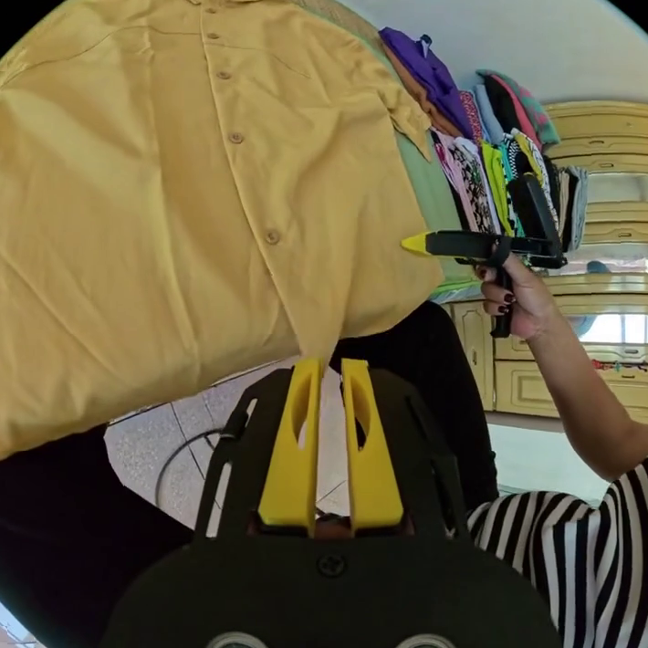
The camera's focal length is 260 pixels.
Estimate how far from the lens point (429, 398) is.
About 0.367 meters.
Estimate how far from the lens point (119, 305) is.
About 0.148 meters.
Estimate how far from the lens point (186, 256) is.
About 0.180 meters.
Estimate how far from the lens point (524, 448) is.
About 1.242 meters.
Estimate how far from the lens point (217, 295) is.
About 0.194 meters.
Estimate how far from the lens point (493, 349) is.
About 1.391 meters.
